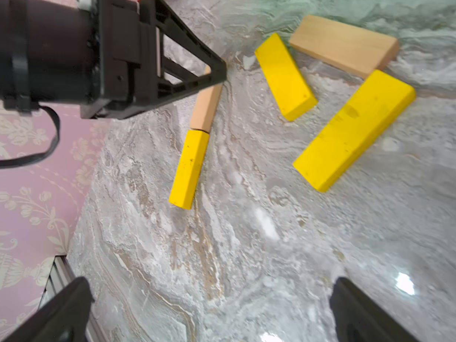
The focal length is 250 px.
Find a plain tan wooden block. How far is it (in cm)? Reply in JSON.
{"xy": [359, 50], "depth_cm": 19.6}
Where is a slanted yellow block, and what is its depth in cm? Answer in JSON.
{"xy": [196, 138], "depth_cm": 31.1}
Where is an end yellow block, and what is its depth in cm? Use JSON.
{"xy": [383, 95], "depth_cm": 17.5}
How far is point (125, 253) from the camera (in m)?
0.386
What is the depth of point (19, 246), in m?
0.552
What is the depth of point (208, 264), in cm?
26.5
